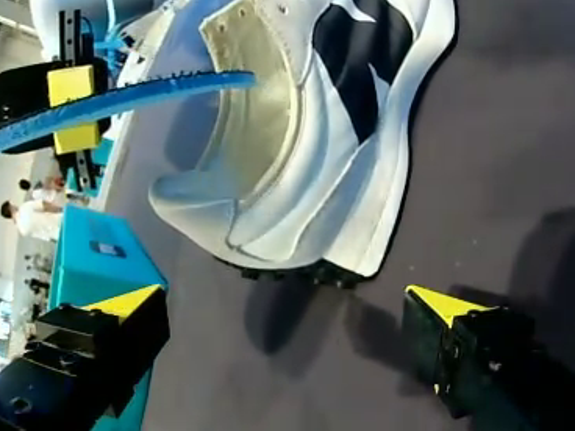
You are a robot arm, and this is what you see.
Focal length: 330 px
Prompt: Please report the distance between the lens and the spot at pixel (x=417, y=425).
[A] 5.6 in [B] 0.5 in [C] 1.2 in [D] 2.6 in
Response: [A]

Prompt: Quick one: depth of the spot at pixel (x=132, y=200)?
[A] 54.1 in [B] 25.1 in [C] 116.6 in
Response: [B]

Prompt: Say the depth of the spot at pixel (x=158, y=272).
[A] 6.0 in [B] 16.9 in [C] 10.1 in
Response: [B]

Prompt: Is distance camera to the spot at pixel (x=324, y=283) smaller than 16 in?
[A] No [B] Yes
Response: [B]

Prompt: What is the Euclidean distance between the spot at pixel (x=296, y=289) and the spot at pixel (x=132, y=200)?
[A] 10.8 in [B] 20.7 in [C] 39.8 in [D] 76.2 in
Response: [B]

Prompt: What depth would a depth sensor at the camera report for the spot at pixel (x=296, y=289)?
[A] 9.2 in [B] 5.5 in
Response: [A]

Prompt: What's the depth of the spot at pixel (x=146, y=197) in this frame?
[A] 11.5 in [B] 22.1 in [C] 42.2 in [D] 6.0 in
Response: [B]

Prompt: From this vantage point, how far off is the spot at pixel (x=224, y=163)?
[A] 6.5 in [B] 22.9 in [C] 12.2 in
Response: [A]

